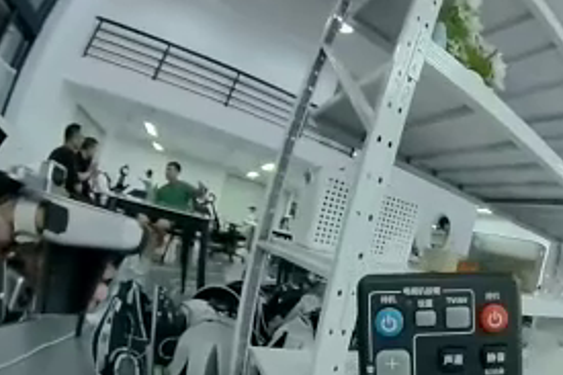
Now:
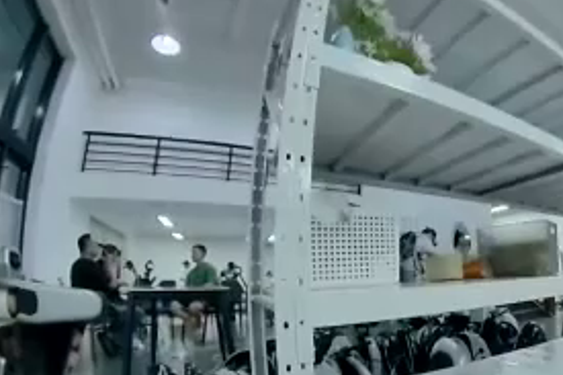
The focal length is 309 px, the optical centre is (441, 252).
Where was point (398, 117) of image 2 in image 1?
[457, 120]
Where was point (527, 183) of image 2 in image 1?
[532, 204]
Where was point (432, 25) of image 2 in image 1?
[504, 39]
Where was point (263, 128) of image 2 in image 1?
[311, 79]
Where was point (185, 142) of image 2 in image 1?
[194, 55]
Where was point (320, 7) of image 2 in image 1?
[435, 1]
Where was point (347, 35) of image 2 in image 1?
[442, 32]
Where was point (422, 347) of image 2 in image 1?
hidden
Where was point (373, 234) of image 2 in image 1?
[395, 216]
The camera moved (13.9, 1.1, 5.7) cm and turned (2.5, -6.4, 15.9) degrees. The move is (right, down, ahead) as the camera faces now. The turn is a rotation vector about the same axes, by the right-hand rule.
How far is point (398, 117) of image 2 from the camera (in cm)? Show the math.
In image 1: (457, 120)
Lens distortion: too large to triangulate
Estimated depth ≈ 72.2 cm
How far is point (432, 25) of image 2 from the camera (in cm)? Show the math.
In image 1: (504, 39)
Lens distortion: too large to triangulate
Estimated depth ≈ 90.3 cm
